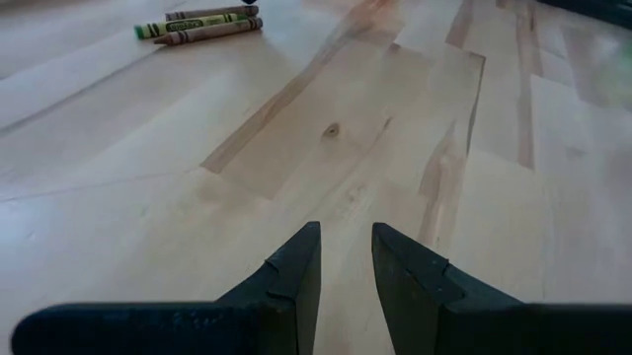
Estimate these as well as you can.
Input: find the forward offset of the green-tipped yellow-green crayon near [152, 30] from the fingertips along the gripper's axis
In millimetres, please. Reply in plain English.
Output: About 161 mm.
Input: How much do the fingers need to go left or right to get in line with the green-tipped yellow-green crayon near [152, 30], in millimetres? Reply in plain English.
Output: About 133 mm left, I think.
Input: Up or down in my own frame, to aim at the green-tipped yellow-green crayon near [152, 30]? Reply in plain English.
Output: Up.
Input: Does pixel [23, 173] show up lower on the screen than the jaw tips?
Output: No.
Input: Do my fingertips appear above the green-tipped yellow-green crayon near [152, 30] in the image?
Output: No.
